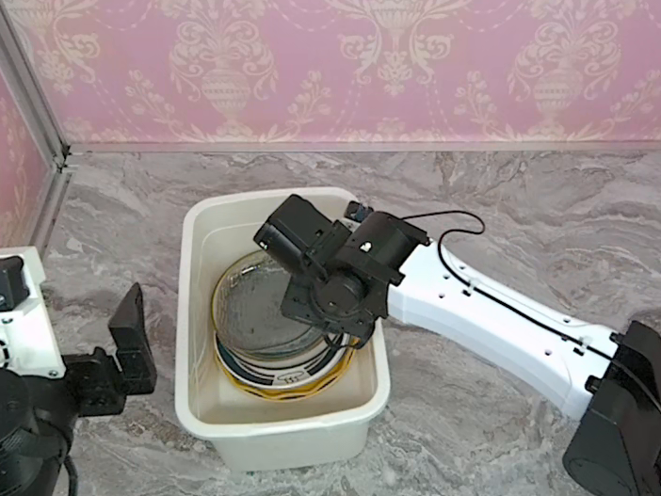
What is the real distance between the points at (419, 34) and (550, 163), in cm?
33.4
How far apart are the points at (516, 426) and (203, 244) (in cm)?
48.0
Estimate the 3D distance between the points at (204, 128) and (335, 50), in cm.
29.3
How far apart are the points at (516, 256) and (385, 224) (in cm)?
52.8
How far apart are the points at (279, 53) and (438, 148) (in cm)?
33.2
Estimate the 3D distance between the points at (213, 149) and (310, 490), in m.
0.64
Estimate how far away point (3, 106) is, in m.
1.12
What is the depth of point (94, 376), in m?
0.50
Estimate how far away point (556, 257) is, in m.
1.10
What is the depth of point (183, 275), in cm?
85.3
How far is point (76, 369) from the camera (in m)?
0.49
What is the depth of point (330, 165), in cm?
122.2
